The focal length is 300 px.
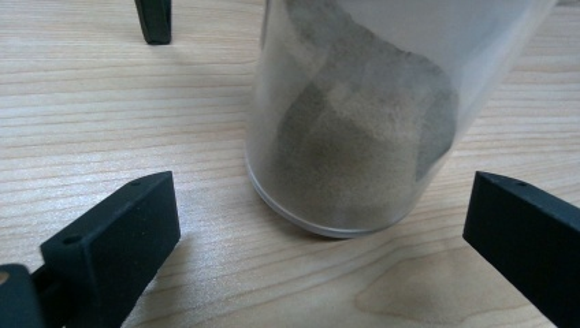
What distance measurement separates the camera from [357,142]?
2.87 inches

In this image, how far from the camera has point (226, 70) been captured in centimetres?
15.5

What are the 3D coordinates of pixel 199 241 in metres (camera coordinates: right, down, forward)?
(-0.031, 0.026, 0.101)

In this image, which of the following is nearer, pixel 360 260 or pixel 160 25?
pixel 360 260

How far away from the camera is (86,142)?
4.60 inches

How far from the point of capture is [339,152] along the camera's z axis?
0.076 meters

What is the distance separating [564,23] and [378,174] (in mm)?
296

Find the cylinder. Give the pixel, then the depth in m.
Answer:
(356,130), 0.071 m

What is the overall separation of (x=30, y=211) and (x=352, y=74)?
0.367ft

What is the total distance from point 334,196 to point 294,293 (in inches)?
1.38

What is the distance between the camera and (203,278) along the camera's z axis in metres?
0.094

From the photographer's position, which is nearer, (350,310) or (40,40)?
(350,310)

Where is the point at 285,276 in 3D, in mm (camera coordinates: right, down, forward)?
(-2, 37, 98)

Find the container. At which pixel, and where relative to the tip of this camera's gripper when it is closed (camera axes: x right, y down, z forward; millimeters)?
(322, 226), offset (1, 13, -15)

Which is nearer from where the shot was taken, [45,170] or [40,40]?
[45,170]

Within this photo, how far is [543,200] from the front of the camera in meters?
0.070

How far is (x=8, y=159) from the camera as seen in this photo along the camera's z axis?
108mm

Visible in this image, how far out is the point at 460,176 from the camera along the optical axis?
0.438 ft
